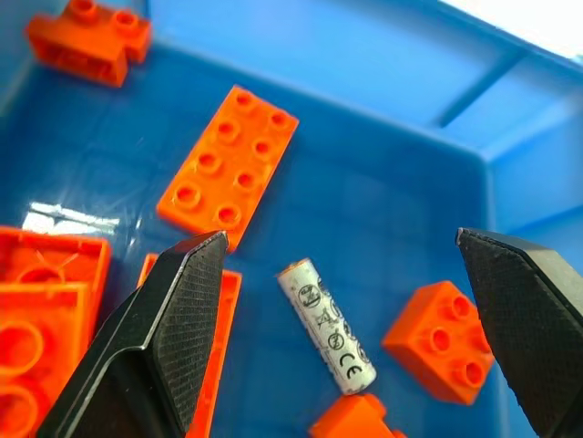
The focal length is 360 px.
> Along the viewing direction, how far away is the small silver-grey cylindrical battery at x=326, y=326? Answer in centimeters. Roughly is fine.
Its depth is about 12 centimeters.
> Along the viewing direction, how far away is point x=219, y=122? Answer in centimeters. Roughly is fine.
Its depth is about 13 centimeters.
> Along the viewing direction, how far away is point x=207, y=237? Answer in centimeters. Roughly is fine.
Its depth is about 9 centimeters.
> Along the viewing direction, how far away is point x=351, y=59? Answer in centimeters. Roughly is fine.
Its depth is about 15 centimeters.
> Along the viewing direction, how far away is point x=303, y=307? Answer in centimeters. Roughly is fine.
Its depth is about 12 centimeters.
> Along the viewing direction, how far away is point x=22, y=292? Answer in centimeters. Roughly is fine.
Its depth is about 9 centimeters.
